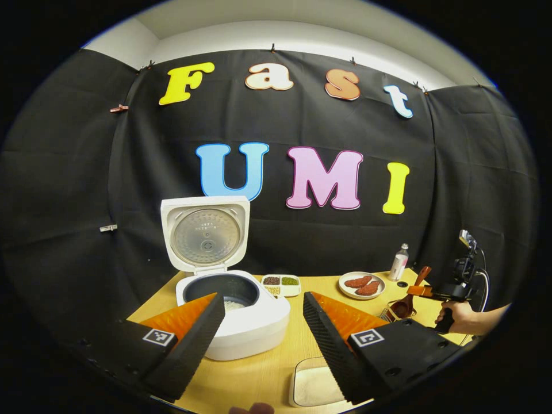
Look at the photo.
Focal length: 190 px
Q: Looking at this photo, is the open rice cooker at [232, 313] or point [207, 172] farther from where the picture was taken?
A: Point [207, 172].
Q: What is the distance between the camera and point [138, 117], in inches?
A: Around 25.7in.
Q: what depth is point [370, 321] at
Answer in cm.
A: Around 8.1cm.
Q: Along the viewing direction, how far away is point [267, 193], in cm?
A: Around 77.3cm.
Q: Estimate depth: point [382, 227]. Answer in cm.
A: Around 79.2cm.
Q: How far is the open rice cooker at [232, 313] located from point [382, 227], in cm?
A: Around 79.3cm.
